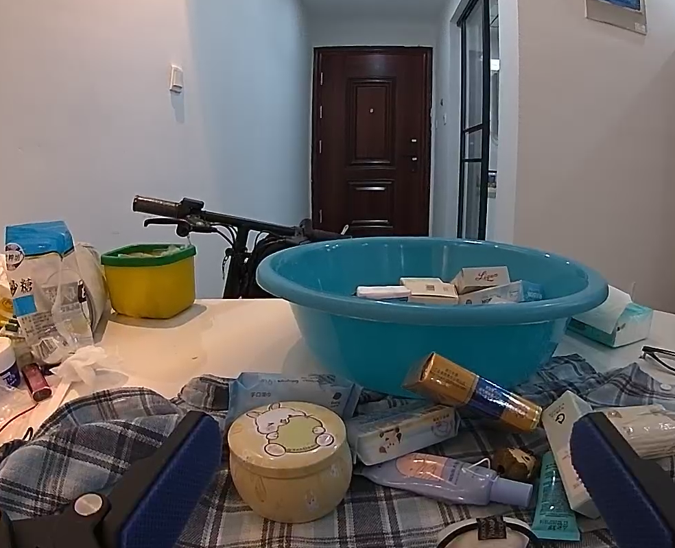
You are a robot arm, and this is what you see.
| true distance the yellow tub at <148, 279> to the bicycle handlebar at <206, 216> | 33.0 centimetres |
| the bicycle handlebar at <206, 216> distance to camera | 83.6 centimetres |
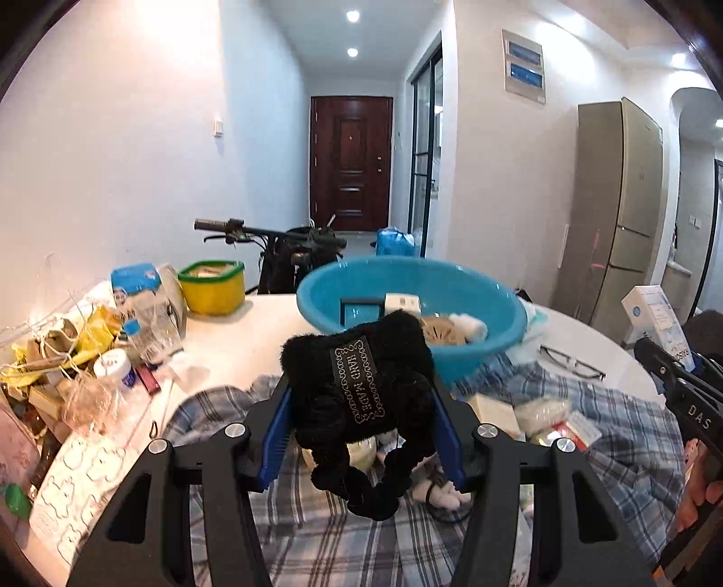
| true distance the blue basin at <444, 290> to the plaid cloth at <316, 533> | 46.2 centimetres |
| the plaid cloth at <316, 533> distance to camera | 17.6 centimetres |
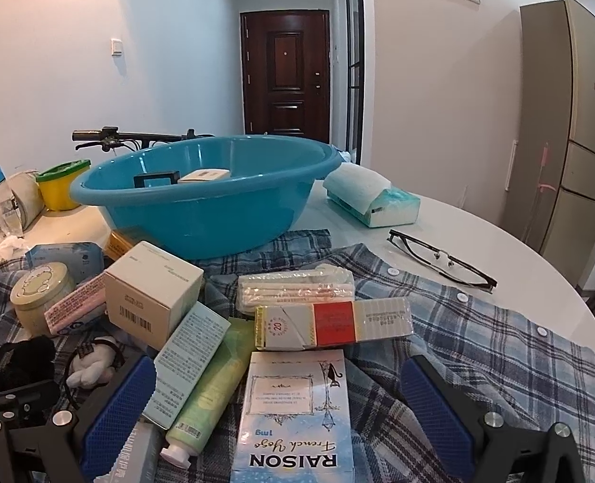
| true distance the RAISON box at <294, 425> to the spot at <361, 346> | 8.7 centimetres |
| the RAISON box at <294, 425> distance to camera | 12.0 centimetres |
